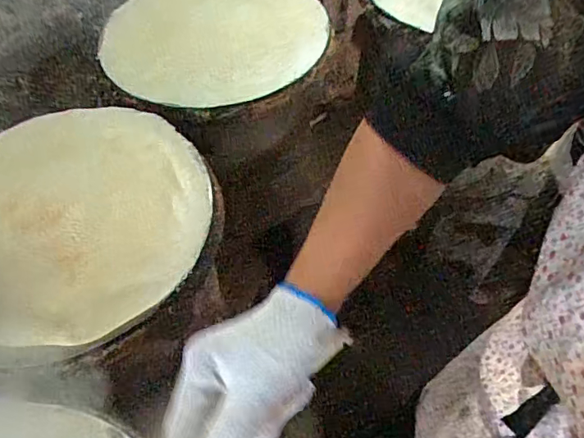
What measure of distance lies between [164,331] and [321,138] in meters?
0.465

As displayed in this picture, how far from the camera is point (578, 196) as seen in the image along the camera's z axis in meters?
0.290

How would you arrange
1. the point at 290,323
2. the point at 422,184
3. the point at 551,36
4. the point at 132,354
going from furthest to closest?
the point at 132,354
the point at 422,184
the point at 290,323
the point at 551,36

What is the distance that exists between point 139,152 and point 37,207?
0.489 feet

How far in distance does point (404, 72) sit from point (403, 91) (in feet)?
0.055

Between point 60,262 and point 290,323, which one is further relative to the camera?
point 60,262

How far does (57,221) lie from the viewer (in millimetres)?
592

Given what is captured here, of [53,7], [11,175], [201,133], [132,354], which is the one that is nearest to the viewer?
[132,354]

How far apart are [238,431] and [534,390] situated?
0.286 metres

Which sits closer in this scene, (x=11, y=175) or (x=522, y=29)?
(x=522, y=29)

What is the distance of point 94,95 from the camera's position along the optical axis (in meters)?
1.040

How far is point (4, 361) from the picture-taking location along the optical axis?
491 mm

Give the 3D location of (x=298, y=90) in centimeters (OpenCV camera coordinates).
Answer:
(0.9, -20.2, 77.2)

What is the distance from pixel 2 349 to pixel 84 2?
2.320ft

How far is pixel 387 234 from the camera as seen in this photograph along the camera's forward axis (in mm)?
404

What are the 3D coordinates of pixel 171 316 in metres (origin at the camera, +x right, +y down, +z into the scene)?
(-0.136, 0.110, 0.543)

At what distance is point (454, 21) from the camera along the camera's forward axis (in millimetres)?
340

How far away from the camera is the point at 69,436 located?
460 millimetres

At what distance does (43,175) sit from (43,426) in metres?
0.329

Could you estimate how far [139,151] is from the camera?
65.5 cm

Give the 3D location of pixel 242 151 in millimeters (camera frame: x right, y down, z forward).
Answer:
(-84, -114, 819)

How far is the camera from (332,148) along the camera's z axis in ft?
2.944
